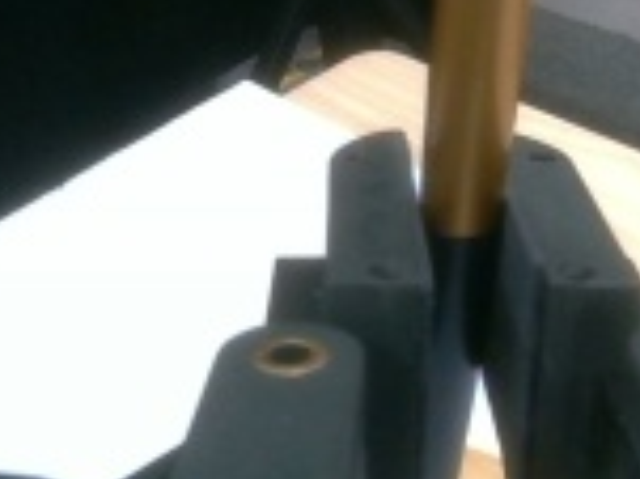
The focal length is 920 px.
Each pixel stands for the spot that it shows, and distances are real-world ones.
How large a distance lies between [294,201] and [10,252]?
5.30 inches

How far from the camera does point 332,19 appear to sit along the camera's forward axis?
1.517 m

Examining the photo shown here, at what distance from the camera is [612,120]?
1813mm

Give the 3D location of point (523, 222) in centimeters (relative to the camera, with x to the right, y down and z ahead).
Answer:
(1.9, -0.2, 8.6)

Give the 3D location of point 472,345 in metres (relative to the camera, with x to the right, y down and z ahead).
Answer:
(0.016, 0.011, 0.096)

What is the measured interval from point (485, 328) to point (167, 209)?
0.364 metres

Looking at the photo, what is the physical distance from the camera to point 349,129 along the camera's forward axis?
50.3 cm

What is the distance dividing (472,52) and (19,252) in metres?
0.388

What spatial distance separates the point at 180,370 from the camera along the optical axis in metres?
0.371

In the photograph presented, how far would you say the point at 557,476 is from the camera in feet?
0.271

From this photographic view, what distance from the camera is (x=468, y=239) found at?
0.092 meters

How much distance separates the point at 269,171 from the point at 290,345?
39.1cm

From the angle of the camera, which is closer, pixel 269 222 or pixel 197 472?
pixel 197 472

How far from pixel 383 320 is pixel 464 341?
0.019m

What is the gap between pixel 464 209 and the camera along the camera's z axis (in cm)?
9.1

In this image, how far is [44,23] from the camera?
1144 mm

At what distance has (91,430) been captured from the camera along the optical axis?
13.91 inches

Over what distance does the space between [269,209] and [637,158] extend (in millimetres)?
191

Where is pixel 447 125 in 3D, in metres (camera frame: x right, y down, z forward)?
(0.012, -0.011, 0.087)
